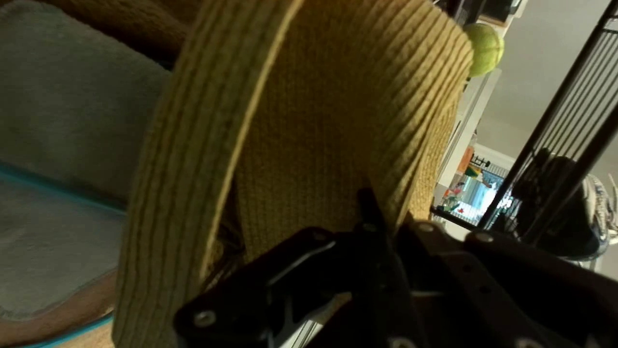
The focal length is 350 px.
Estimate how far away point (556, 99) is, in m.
0.568
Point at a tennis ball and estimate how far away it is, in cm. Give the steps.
Position in the image: (484, 48)
Endpoints: (482, 23), (487, 73)
Size in the image = √((487 − 482)² + (73 − 23)²) = 50 px
True size ≈ 5.9 cm
Distance from the camera = focal length × true size ÷ size in the image = 350 × 5.9 ÷ 50 = 41.3 cm
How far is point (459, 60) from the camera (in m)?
0.127
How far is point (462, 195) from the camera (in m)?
2.317
